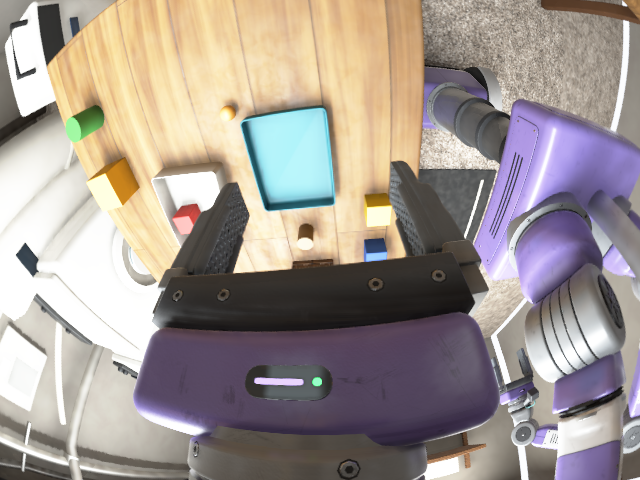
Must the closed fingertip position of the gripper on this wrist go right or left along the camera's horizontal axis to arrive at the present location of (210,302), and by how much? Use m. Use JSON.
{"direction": "left", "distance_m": 0.029}

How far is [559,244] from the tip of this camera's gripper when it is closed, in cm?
29.3

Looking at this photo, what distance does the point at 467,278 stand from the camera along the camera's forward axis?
0.069 m

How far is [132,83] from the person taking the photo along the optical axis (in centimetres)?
31.1

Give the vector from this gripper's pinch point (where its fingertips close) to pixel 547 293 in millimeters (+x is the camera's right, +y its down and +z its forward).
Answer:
(286, 99, 54)

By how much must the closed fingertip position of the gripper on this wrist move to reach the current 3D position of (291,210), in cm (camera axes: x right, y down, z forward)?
(-6.0, -3.3, 38.4)

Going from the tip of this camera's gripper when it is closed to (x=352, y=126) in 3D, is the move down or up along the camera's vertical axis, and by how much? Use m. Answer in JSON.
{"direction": "up", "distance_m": 0.172}

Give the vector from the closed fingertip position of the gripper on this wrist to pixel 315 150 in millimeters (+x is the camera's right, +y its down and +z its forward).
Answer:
(-5, -135, 284)

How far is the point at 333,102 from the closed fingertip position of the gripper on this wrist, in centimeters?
30.4

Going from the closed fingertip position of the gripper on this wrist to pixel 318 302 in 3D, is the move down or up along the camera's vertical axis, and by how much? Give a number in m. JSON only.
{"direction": "down", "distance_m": 0.048}

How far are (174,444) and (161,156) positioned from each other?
3693 mm

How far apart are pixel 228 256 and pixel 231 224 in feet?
0.063

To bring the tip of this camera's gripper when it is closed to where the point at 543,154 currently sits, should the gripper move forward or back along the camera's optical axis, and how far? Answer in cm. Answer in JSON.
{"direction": "forward", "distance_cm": 4.5}

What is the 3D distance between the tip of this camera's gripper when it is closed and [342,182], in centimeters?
34.8

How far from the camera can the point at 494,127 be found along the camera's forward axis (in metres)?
0.442

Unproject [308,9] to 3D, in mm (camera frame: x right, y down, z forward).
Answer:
(-18, -360, 260)

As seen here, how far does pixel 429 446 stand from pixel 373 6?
3851mm

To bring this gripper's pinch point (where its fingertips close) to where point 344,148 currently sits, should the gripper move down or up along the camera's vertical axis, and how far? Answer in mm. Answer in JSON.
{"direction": "up", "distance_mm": 139}

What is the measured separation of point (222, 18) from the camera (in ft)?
0.850

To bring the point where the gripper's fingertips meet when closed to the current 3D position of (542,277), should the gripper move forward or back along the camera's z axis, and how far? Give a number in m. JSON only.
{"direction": "forward", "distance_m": 0.063}
